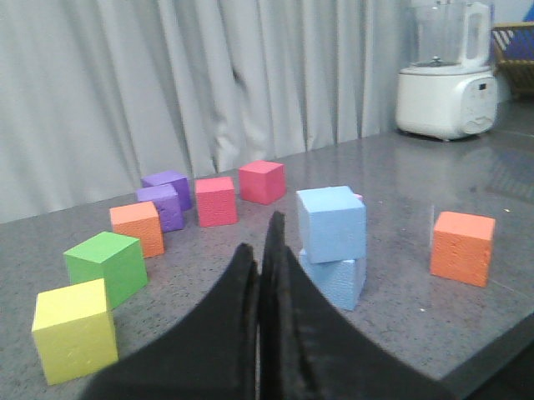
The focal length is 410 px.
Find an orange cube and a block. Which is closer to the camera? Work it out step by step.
Orange cube: pixel (136, 220), depth ~ 55.1 cm
Block: pixel (73, 328), depth ~ 35.8 cm
Depths: 35.8 < 55.1
Closer: block
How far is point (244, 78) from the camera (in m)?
0.91
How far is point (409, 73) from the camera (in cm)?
106.1
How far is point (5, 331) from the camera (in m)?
0.44
